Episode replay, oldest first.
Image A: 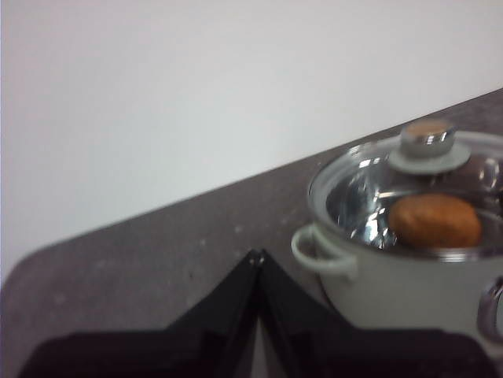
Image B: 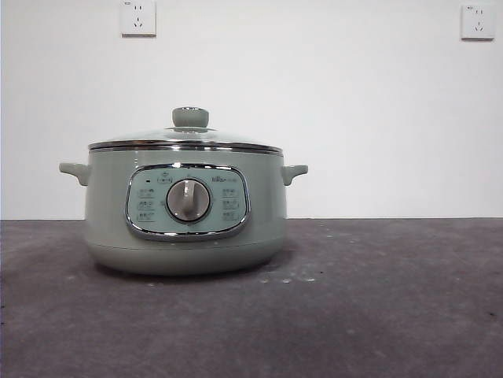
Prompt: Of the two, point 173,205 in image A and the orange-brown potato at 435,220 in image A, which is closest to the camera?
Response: orange-brown potato at 435,220 in image A

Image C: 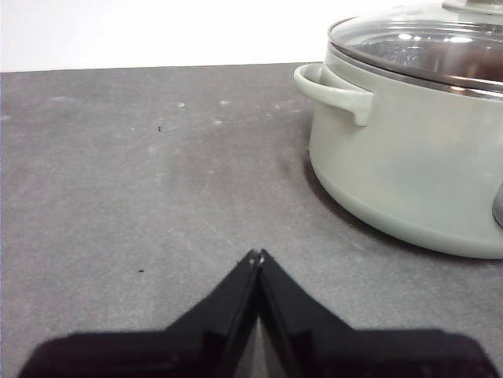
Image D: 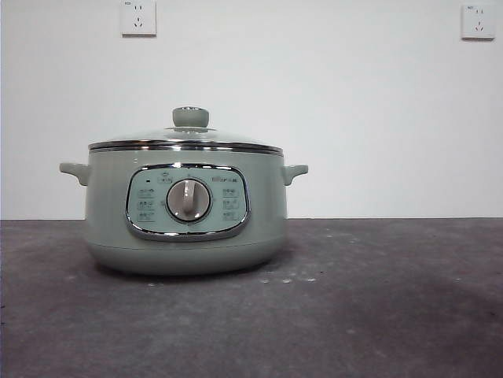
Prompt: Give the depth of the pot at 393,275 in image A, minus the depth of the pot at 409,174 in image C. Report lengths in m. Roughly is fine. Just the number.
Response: 0.05

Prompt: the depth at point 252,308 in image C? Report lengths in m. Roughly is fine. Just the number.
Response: 0.11

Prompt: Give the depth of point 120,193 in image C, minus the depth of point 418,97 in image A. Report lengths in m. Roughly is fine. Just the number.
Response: -0.54

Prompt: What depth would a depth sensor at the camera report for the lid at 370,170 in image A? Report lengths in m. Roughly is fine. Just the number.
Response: 0.44

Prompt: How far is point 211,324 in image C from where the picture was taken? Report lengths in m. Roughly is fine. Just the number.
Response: 0.08

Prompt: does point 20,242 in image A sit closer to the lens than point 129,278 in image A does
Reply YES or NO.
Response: NO

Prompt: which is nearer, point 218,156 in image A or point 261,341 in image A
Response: point 261,341 in image A

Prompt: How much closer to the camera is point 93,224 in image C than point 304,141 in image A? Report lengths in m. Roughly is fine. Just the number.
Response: 0.54

